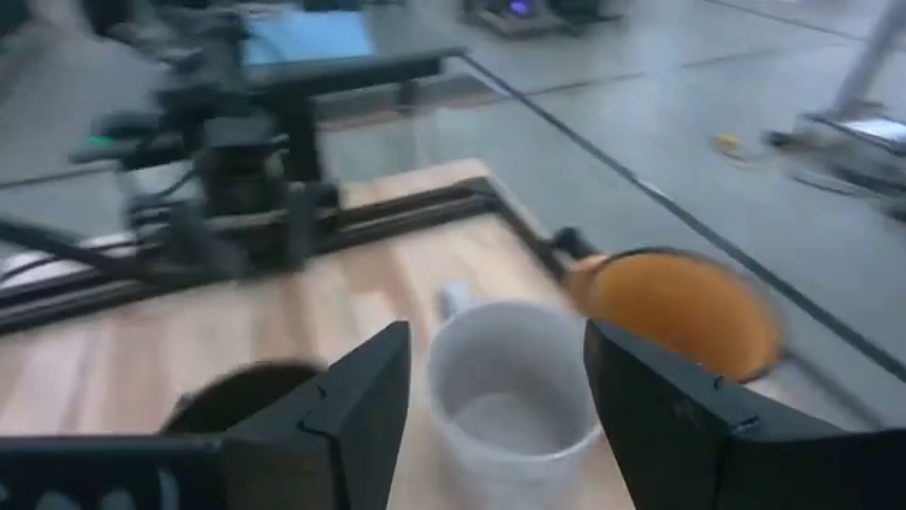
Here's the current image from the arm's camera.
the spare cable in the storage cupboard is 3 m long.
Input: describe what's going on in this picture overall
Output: a dark two-fingered gripper is reaching over a striped wooden tabletop, with a whitish mug between its fingers. an orange round container with a dark rim sits to the right and a dark round one is partly hidden on the left. behind the table there's some black equipment and a grey floor, all a bit blurry.
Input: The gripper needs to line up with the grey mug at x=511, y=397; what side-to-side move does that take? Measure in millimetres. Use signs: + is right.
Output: 31
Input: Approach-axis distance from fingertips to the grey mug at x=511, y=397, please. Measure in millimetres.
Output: 185
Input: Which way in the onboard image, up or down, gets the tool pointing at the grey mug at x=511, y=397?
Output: down
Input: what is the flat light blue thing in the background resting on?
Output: it's resting on a black table-like surface.
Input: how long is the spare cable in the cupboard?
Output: the spare cable is 3 m long.
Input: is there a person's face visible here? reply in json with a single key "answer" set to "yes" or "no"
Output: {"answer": "no"}
